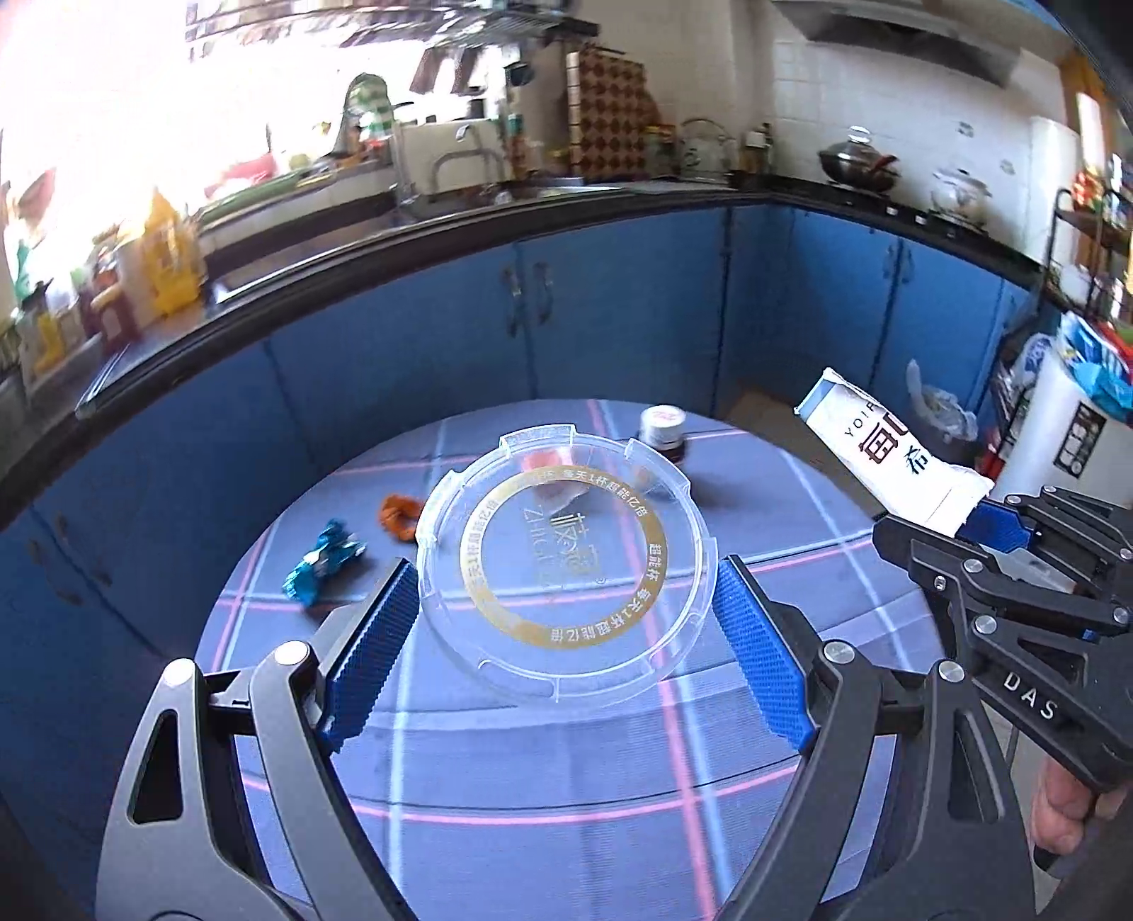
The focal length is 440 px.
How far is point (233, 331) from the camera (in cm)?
34.9
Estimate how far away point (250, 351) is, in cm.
37.2
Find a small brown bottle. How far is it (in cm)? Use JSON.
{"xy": [663, 433], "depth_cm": 32.2}
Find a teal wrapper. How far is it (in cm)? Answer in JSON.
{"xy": [323, 560], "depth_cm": 28.8}
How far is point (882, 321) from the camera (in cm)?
107.7
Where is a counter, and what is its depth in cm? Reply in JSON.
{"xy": [425, 234], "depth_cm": 47.9}
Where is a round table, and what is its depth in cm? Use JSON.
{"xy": [496, 766], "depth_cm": 19.8}
